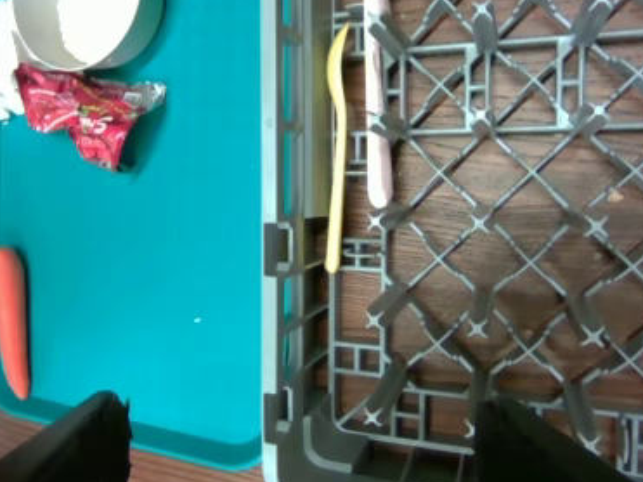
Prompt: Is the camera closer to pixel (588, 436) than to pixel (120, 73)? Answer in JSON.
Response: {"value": true}

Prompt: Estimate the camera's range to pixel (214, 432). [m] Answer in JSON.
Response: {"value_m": 0.442}

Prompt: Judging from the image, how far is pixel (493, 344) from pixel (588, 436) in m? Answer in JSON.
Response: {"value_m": 0.080}

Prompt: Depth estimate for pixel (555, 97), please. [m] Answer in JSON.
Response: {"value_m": 0.337}

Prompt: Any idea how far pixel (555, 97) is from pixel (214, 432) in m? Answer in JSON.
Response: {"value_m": 0.341}

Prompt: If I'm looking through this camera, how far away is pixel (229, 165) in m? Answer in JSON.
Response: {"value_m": 0.416}

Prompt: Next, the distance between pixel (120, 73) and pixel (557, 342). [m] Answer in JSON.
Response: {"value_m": 0.373}

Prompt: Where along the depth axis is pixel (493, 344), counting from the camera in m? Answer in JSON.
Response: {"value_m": 0.364}

